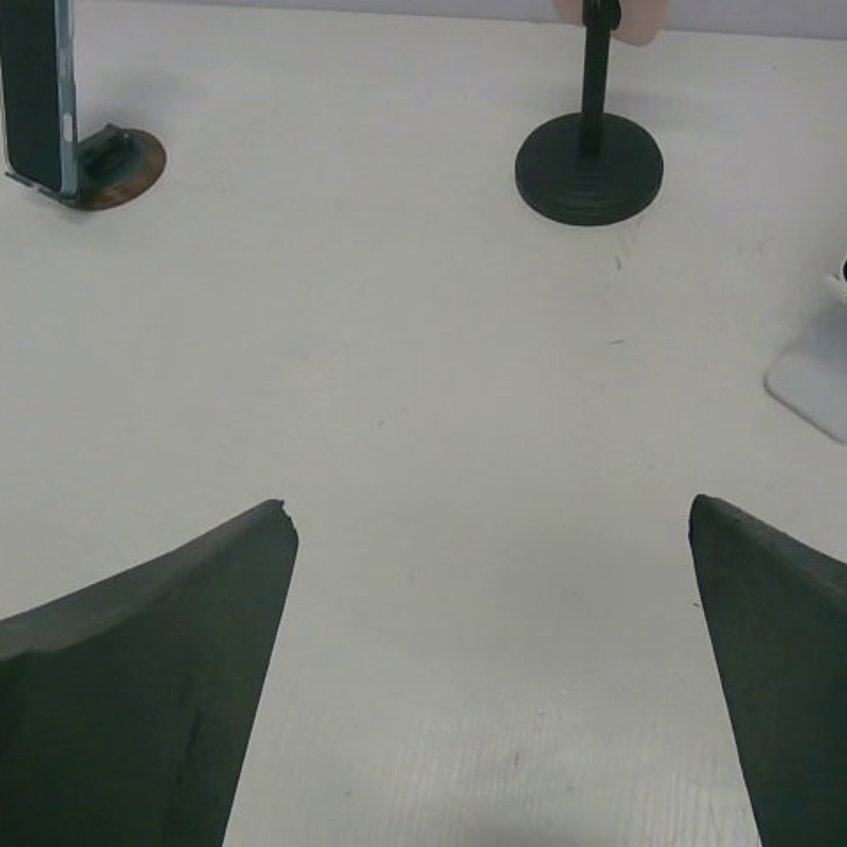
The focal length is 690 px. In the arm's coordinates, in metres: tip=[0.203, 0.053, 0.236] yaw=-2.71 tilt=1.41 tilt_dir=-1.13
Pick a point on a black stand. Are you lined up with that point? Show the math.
Black stand: at (588, 168)
Where the gripper would land if lowered vertically: (526, 694)
Gap right in the image ~ 0.055 m
Gap up in the image ~ 0.363 m
Image right, in the arm's axes = (cos(yaw), sin(yaw)) = (cos(-2.71), sin(-2.71)) = (-0.908, -0.418)
Image up, in the arm's axes = (-sin(yaw), cos(yaw)) = (0.418, -0.908)
Move = gap right * image right + gap up * image up = 0.055 * (-0.908, -0.418) + 0.363 * (0.418, -0.908) = (0.102, -0.353) m
Target = tip + move = (0.203, 0.053) + (0.102, -0.353) = (0.305, -0.300) m
Distance to move = sqrt(0.102**2 + (-0.353)**2) = 0.367 m
Lined up (within 0.02 m)? 0.367 >= 0.02, so no
